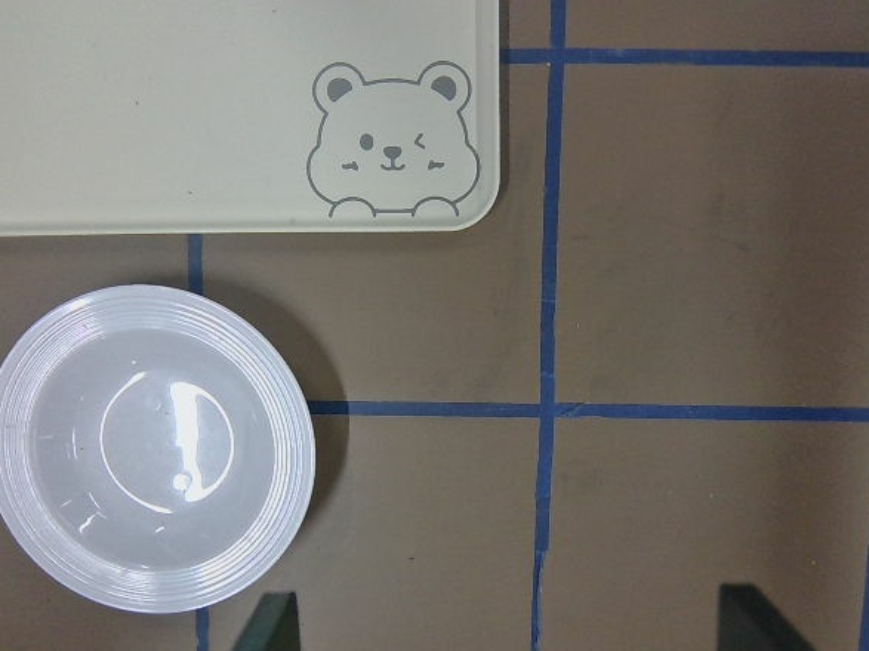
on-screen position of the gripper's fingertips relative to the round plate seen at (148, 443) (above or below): below
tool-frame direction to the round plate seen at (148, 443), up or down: down
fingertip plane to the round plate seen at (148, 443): 32.2 cm
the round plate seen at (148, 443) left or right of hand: left
